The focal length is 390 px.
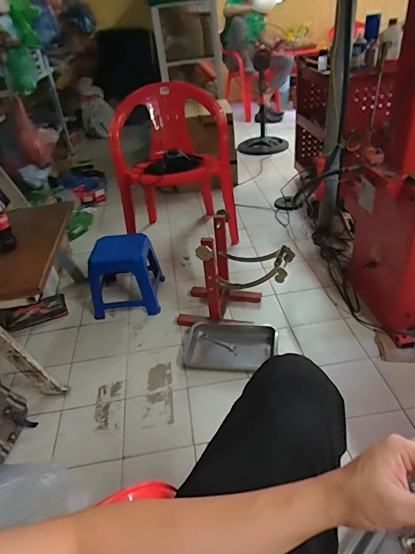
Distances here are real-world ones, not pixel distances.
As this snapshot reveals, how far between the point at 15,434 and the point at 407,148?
1305mm

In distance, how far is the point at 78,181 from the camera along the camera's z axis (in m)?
2.23

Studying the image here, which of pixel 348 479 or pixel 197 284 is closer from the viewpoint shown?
pixel 348 479

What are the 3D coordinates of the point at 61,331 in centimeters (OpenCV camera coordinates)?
(-55.1, 20.4, 146.2)

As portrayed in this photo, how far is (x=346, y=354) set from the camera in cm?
123.3

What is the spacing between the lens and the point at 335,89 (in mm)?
1468

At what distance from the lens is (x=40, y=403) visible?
1.20 meters

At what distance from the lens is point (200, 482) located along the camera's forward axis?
40.8 centimetres

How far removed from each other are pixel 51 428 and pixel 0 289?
43.3 centimetres

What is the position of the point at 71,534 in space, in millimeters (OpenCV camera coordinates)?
(-112, 212, 319)

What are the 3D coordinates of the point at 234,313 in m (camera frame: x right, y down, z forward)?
(0.102, 0.141, 1.488)

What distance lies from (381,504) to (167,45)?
2302 millimetres

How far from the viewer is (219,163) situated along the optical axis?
1.61 metres

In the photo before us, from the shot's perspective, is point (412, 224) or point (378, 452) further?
point (412, 224)

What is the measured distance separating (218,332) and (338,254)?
67.3 cm

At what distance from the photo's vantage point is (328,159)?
1.59 meters

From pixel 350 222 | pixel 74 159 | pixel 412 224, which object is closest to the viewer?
pixel 412 224

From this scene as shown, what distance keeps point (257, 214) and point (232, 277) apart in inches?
20.81

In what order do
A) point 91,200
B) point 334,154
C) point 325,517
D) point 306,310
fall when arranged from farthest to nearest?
point 91,200 → point 334,154 → point 306,310 → point 325,517

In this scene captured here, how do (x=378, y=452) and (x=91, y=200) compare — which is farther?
(x=91, y=200)

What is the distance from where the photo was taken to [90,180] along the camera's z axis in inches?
90.59

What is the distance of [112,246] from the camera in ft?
4.74

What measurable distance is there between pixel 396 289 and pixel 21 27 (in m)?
1.88
